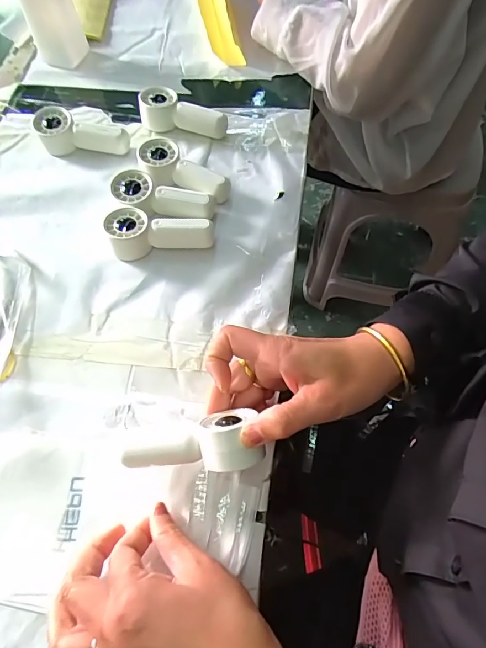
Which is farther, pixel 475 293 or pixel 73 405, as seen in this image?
pixel 73 405

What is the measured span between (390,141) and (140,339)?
0.53 meters

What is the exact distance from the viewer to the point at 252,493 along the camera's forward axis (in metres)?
0.34

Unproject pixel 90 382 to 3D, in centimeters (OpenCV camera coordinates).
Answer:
(-13.9, 5.4, 38.8)

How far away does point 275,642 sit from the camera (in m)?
0.24

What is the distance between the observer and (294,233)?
0.46m

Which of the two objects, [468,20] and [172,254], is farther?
[468,20]

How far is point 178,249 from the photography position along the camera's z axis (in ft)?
1.47

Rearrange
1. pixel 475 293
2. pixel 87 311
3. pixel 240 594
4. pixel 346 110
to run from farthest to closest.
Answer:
pixel 346 110
pixel 87 311
pixel 475 293
pixel 240 594

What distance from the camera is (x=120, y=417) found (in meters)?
0.37

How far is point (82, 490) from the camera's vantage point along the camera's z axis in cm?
34.5

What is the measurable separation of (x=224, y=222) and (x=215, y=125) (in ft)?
0.45

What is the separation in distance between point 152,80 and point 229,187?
24.9 cm

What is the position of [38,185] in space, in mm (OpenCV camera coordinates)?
(-241, -164, 502)

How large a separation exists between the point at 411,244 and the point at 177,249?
1.06m

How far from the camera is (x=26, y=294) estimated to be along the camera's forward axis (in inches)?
16.94

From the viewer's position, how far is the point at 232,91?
1.996 feet

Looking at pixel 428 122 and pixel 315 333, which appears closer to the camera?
pixel 428 122

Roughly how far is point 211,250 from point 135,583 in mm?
308

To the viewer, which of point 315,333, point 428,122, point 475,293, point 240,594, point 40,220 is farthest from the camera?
point 315,333

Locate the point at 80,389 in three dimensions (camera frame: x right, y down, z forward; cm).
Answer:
(-14.7, 5.9, 38.6)

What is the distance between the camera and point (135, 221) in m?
0.44

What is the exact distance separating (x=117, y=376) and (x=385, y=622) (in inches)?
11.87
